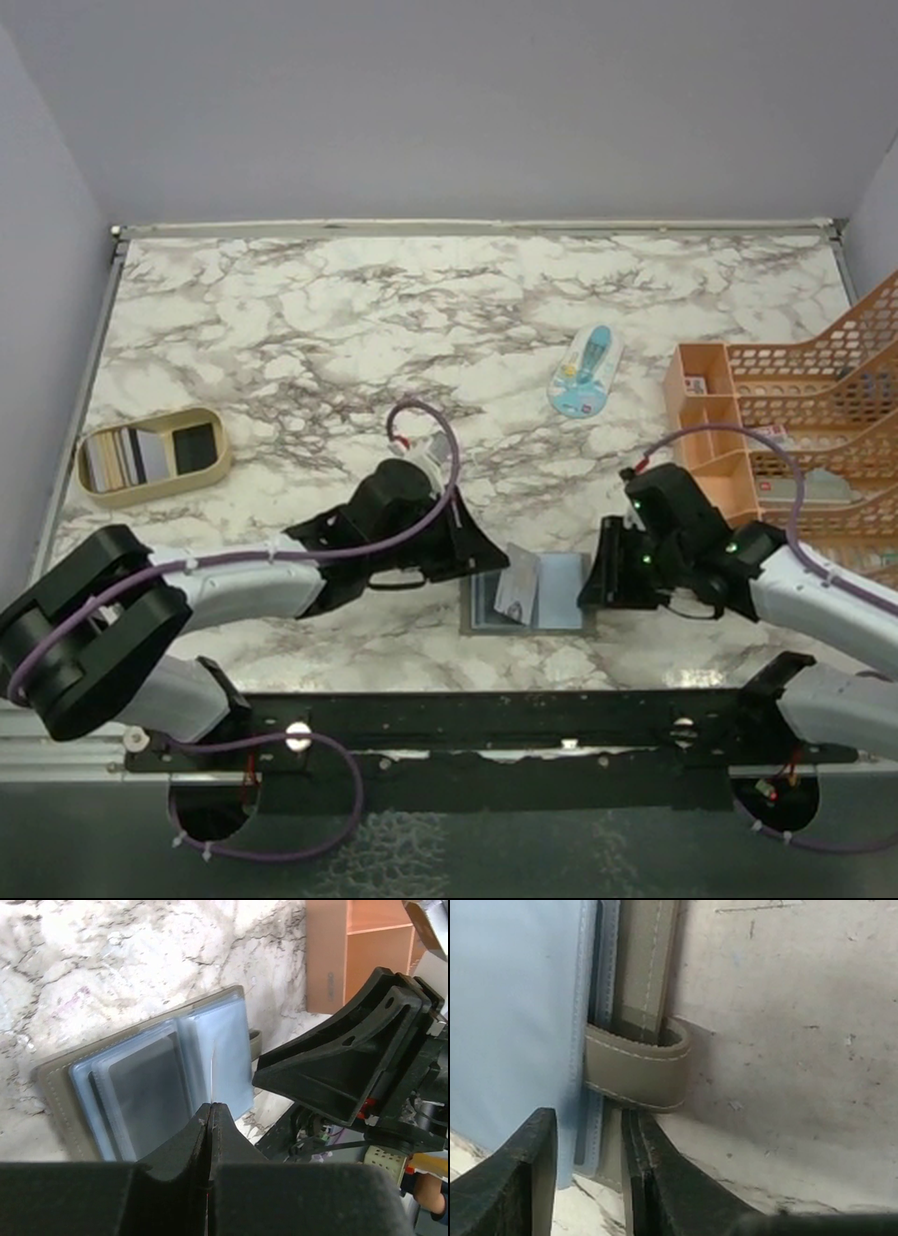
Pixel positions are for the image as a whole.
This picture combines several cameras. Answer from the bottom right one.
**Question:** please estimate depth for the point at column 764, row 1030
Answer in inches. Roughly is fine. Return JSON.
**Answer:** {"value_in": 5}

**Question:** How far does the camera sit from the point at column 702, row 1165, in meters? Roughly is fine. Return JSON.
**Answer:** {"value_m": 0.17}

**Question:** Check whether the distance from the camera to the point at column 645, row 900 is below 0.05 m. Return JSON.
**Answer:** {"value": false}

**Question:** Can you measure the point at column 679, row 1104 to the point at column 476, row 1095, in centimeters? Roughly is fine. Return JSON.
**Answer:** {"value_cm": 7}

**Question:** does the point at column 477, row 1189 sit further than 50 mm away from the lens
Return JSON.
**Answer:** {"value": true}

